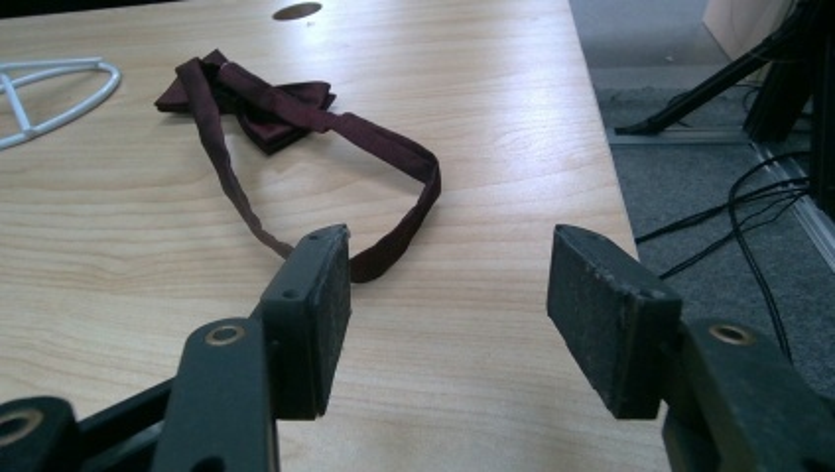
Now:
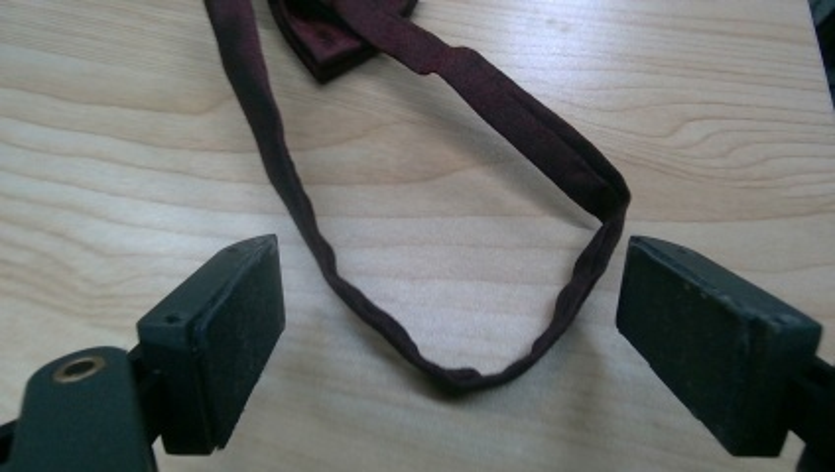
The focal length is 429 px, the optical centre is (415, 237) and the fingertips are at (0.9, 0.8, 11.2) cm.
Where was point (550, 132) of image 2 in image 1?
[395, 143]
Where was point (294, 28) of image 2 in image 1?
[250, 126]
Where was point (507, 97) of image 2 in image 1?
[369, 130]
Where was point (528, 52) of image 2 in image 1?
[401, 118]
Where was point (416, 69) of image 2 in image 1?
[320, 130]
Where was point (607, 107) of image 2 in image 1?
[450, 136]
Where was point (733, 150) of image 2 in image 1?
[534, 143]
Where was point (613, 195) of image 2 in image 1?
[430, 165]
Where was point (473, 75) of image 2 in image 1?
[350, 124]
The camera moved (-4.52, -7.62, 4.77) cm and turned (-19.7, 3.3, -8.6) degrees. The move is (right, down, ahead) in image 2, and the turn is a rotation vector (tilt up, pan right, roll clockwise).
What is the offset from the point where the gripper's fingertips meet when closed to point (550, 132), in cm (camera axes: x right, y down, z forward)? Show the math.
Match in image 1: (395, 143)
Lens distortion: small
Corrected for the turn = (395, 143) rotated by (19.7, -3.3, 8.6) degrees = (394, -36)
Parallax in y = -36 − 132 = -168 px
Pixels from centre = -36 − 237 = -273 px
Depth = (focal length × move down − pixels from centre × move ahead) / parallax = (429 × (-7.62) − (-273) × 4.77) / (-168) = (-3268.98 − (-1302.21)) / (-168) = -1966.77 / (-168) = 11.7 cm
Right of the camera = (x − centre x) × depth / focal length = (550 − 415) × 11.7 / 429 = 3.7 cm
Down from the camera = (y − centre y) × depth / focal length = (132 − 237) × 11.7 / 429 = -2.9 cm
From the fingertips = (right, down, depth) − fingertips = (3.7, -2.9, 11.7) − (0.9, 0.8, 11.2) = (2.8, -3.7, 0.5) cm
Between the fingers? no
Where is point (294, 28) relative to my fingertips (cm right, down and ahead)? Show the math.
Match in image 1: (250, 126)
Lens distortion: small
Corrected for the turn = (250, 126) rotated by (19.7, -3.3, 8.6) degrees = (222, -93)
Parallax in y = -93 − 28 = -121 px
Pixels from centre = -93 − 237 = -330 px
Depth = (focal length × move down − pixels from centre × move ahead) / parallax = (429 × (-7.62) − (-330) × 4.77) / (-121) = (-3268.98 − (-1574.1)) / (-121) = -1694.88 / (-121) = 14.0 cm
Right of the camera = (x − centre x) × depth / focal length = (294 − 415) × 14.0 / 429 = -3.9 cm
Down from the camera = (y − centre y) × depth / focal length = (28 − 237) × 14.0 / 429 = -6.8 cm
From the fingertips = (right, down, depth) − fingertips = (-3.9, -6.8, 14.0) − (0.9, 0.8, 11.2) = (-4.8, -7.6, 2.8) cm
Between the fingers? no
